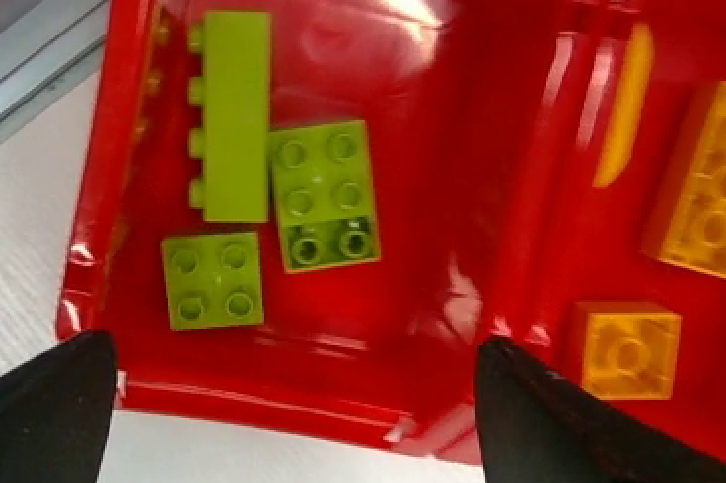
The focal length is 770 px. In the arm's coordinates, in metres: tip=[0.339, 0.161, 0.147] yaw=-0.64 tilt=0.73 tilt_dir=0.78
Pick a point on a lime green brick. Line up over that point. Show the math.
Lime green brick: at (214, 280)
Spot straight below the gripper: (261, 260)
Offset right in the picture ≈ -0.016 m
Offset up in the picture ≈ -0.007 m
Picture right, in the arm's axes = (cos(yaw), sin(yaw)) = (cos(-0.64), sin(-0.64)) = (0.802, -0.597)
Picture up, in the arm's axes = (-sin(yaw), cos(yaw)) = (0.597, 0.802)
Move = offset right × picture right + offset up × picture up = -0.016 × (0.802, -0.597) + (-0.007) × (0.597, 0.802) = (-0.017, 0.004) m
Target = tip + move = (0.339, 0.161) + (-0.017, 0.004) = (0.322, 0.165) m
Length of the move = √((-0.017)² + 0.004²) = 0.017 m
Lined up to begin with (within 0.02 m)? 0.017 < 0.02, so yes
